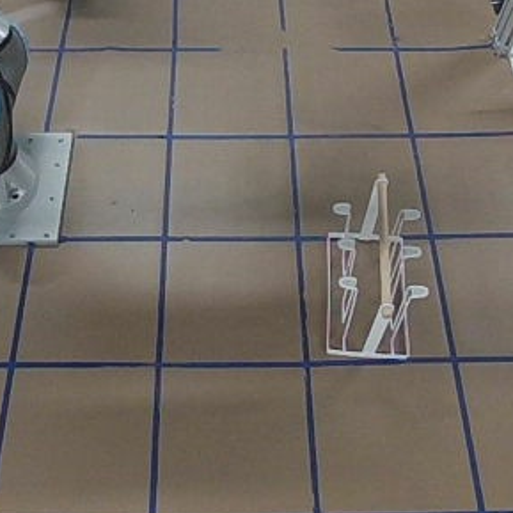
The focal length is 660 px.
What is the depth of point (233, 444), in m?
0.999
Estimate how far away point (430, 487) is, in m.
0.963
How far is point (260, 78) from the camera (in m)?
1.375
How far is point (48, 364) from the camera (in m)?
1.063
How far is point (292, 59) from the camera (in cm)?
140.2
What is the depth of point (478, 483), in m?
0.964
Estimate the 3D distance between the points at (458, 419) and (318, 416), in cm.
21.6
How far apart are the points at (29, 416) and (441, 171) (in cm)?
86.0
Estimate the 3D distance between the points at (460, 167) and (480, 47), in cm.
33.5
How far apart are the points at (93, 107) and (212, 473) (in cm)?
77.3
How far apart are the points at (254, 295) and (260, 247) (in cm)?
9.6
